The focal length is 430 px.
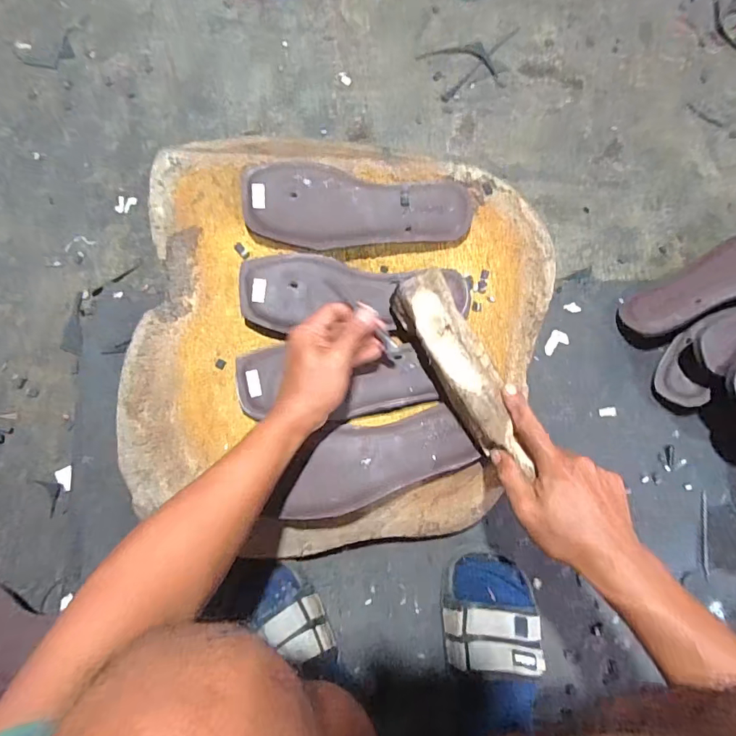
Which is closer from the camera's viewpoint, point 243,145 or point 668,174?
point 243,145

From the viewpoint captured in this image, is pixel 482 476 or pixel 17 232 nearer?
pixel 482 476

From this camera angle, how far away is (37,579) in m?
0.50

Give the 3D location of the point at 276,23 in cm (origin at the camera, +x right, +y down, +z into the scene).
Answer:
(-13.1, -49.1, 61.7)

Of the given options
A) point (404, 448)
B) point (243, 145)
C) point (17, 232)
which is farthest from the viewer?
point (17, 232)

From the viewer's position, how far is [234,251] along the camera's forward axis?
490mm

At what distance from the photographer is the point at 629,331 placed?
569 millimetres

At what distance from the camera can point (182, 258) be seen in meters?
0.47

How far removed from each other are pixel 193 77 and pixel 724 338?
76.0 cm

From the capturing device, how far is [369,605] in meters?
0.51

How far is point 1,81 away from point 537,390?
826 millimetres

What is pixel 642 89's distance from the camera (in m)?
0.62

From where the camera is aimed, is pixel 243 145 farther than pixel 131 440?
Yes

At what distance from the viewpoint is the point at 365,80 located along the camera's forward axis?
61.3cm

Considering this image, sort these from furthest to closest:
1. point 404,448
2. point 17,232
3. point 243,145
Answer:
1. point 17,232
2. point 243,145
3. point 404,448

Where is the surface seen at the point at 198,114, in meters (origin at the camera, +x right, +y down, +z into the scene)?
(-0.234, -0.348, 0.595)

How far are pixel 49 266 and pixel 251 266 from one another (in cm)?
29.9

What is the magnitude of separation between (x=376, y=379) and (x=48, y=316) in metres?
0.42

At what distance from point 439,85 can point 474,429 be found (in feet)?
1.65

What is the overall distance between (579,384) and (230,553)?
1.517 feet

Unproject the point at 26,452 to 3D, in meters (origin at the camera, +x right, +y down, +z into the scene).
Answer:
(-0.411, 0.102, 0.521)

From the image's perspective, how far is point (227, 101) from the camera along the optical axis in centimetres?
59.8

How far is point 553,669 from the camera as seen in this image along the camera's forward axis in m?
0.52
